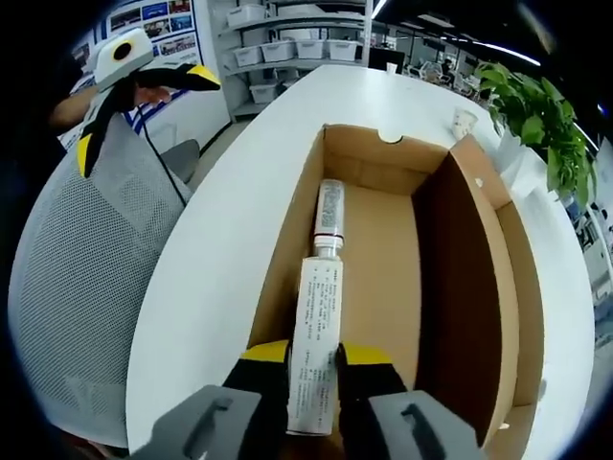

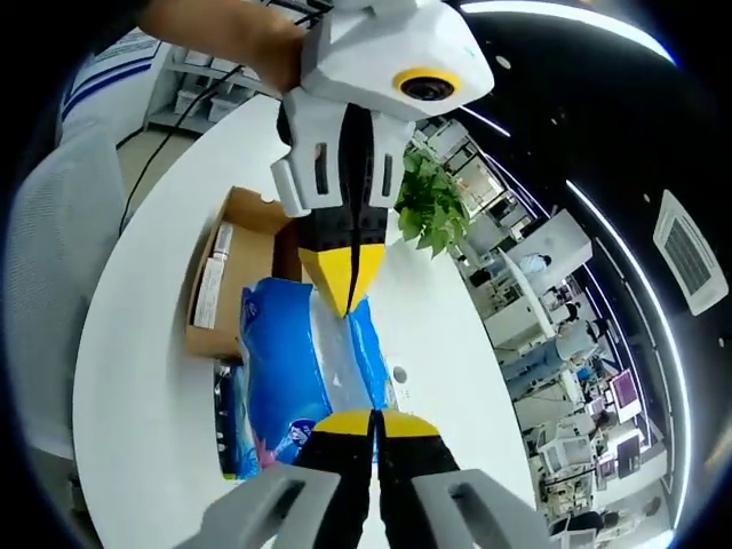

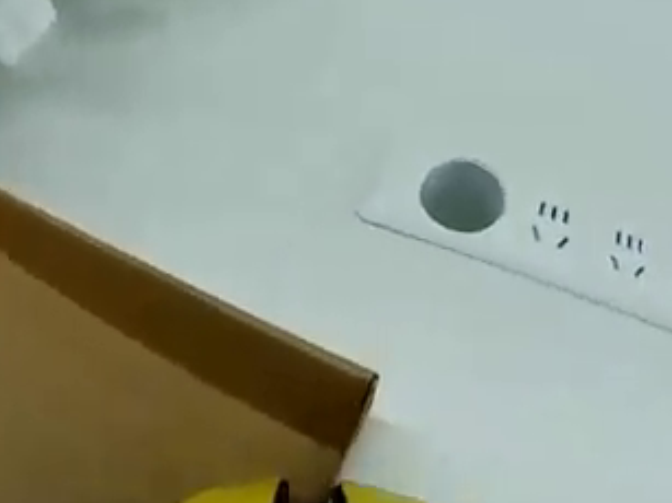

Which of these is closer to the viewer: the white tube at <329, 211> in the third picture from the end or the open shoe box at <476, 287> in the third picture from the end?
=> open shoe box
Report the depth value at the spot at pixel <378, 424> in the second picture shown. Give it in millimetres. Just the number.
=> 100
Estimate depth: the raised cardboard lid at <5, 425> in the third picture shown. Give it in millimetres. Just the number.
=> 145
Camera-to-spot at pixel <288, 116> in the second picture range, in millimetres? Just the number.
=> 77
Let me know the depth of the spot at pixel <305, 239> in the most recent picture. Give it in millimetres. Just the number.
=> 215
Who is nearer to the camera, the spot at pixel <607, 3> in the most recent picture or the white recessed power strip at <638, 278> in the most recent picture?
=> white recessed power strip at <638, 278> in the most recent picture
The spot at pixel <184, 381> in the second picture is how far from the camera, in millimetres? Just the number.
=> 228
